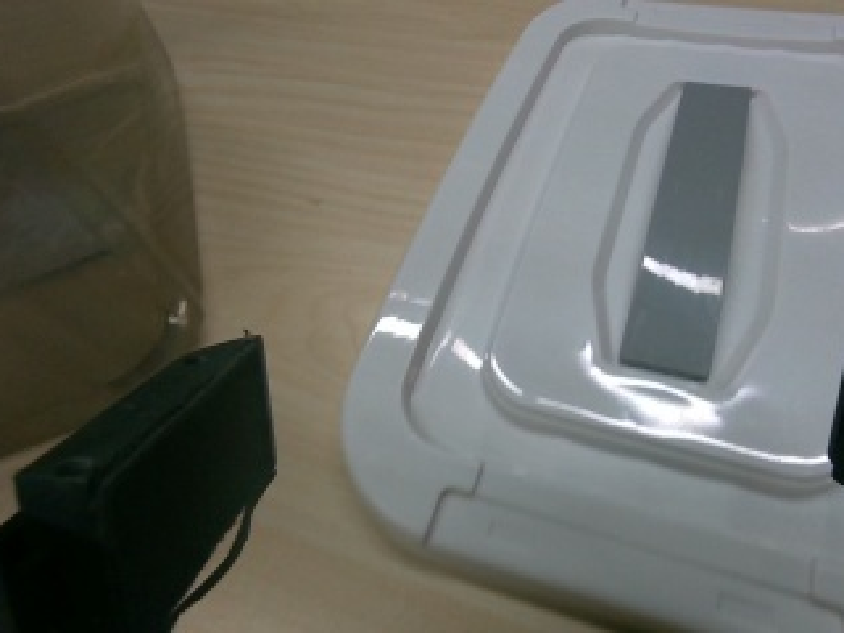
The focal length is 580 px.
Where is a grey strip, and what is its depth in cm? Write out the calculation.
Location: (689, 222)
Edges: (651, 220), (731, 237)
Span in pixels = sqrt((731 - 651)^2 + (237 - 220)^2) = 82 px
Physical span ≈ 2.6 cm
Depth = focal length * physical span / span in pixels = 580 * 2.6 / 82 = 18.4 cm
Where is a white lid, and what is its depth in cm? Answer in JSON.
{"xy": [679, 301], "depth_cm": 17.1}
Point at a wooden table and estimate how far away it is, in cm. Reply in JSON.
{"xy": [338, 146], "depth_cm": 23.4}
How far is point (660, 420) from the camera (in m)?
0.153
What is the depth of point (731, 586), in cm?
12.8
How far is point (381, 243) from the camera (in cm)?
20.3
